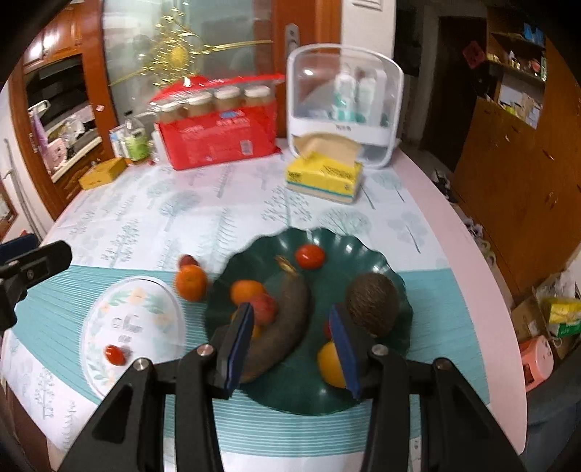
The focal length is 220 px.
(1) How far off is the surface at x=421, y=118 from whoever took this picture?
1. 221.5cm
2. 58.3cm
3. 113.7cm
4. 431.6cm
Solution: 1.
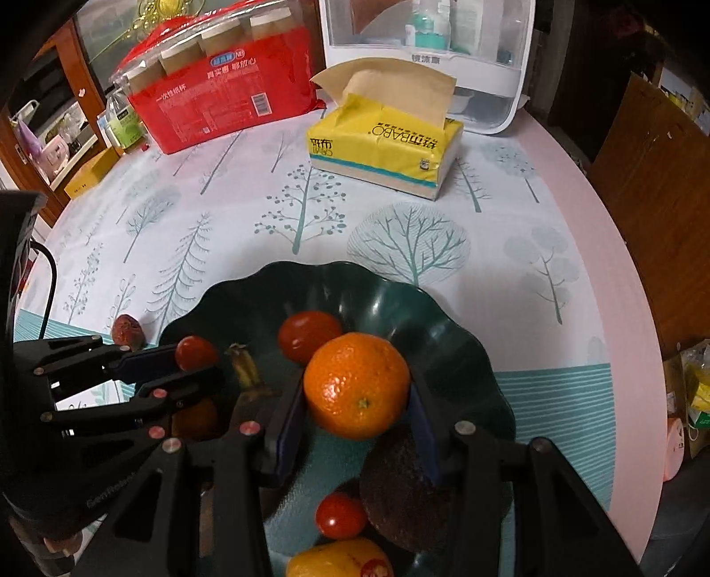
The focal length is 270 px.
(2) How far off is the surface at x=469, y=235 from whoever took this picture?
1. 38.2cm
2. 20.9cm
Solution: 2.
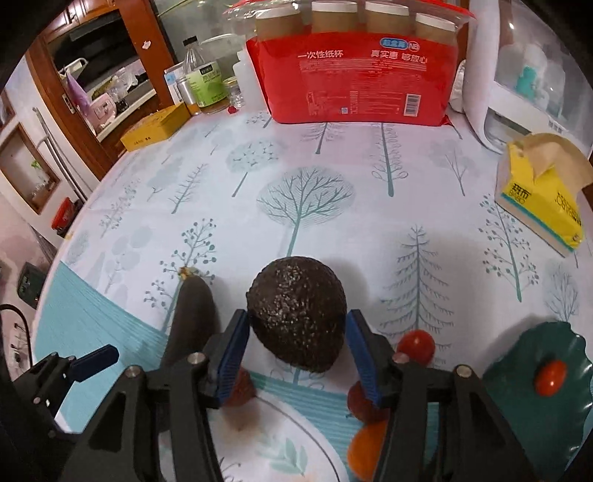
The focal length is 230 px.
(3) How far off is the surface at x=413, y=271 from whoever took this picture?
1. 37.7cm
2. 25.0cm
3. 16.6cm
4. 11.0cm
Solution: 3.
